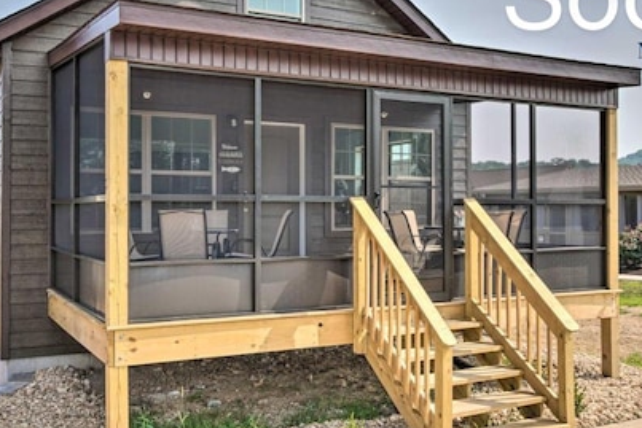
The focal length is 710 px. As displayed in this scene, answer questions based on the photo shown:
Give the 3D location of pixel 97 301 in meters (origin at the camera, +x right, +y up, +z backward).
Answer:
(-1.89, -0.74, -5.98)

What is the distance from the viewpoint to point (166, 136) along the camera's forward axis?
7741 millimetres

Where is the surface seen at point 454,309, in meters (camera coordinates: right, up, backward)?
(1.32, -0.95, -7.14)

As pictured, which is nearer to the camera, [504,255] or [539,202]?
[504,255]

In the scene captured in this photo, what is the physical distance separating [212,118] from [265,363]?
314cm

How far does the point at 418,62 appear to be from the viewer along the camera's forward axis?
6.87 meters

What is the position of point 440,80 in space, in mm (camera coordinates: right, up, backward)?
(1200, 1350, -7209)

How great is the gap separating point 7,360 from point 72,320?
166 centimetres

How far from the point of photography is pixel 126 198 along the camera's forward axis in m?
5.44

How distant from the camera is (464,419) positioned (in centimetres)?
629

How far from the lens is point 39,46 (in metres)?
7.93

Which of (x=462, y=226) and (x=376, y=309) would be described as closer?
(x=376, y=309)

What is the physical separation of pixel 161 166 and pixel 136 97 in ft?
2.76

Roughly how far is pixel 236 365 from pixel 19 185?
3.19m

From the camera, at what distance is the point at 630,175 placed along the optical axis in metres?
28.6

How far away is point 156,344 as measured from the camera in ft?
18.3

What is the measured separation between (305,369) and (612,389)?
332 cm

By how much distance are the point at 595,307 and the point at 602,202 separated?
119 centimetres

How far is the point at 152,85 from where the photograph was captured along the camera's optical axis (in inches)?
251

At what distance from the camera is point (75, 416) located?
20.9 feet

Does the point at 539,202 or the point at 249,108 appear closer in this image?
the point at 249,108
